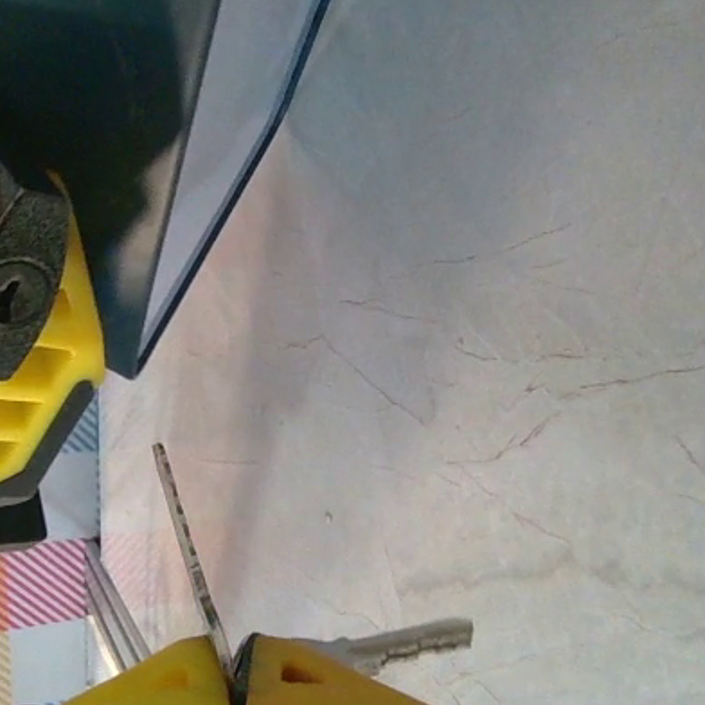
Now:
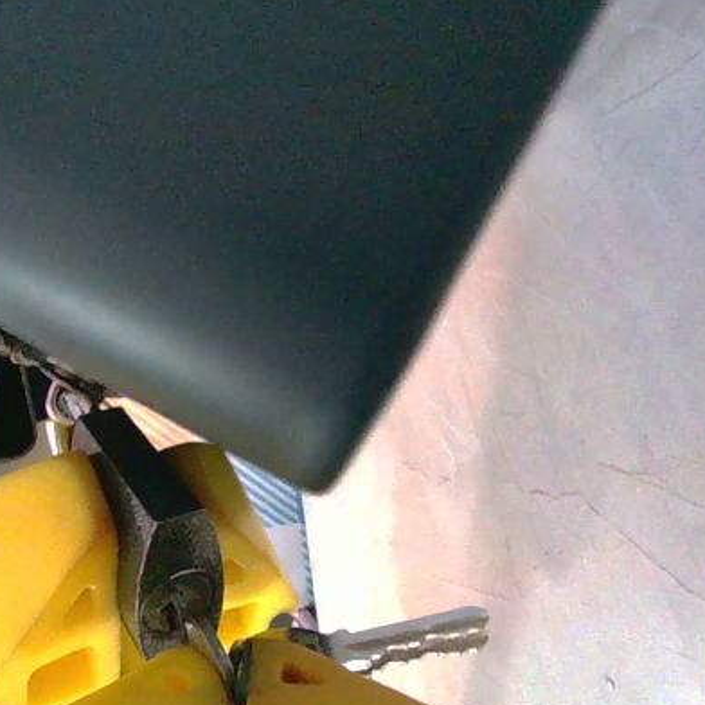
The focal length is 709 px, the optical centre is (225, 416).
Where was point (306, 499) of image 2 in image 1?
[103, 422]
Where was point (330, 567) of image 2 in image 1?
[116, 483]
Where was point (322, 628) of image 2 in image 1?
[104, 551]
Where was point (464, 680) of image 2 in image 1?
[217, 559]
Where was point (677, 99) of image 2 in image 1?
out of view
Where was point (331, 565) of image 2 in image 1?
[118, 481]
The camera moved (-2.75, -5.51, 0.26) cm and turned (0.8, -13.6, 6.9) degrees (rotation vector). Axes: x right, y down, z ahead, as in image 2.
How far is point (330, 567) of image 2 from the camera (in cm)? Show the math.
Same point in image 1: (116, 483)
Lens distortion: small
With the camera's turn undone = (116, 483) rotated by (-0.8, 13.6, -6.9) degrees = (294, 495)
Disparity in y = 495 - 567 = -72 px
Pixels from centre = 495 - 416 = 79 px
Depth = (focal length × move down - pixels from centre × move ahead) / disparity = (709 × (-5.51) - 79 × 0.26) / (-72) = (-3906.59 - 20.54) / (-72) = -3927.13 / (-72) = 54.5 cm
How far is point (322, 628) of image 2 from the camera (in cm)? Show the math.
Same point in image 1: (104, 551)
Lens distortion: small
With the camera's turn undone = (104, 551) rotated by (-0.8, 13.6, -6.9) degrees = (291, 563)
Disparity in y = 563 - 628 = -65 px
Pixels from centre = 563 - 416 = 147 px
Depth = (focal length × move down - pixels from centre × move ahead) / disparity = (709 × (-5.51) - 147 × 0.26) / (-65) = (-3906.59 - 38.22) / (-65) = -3944.81 / (-65) = 60.7 cm
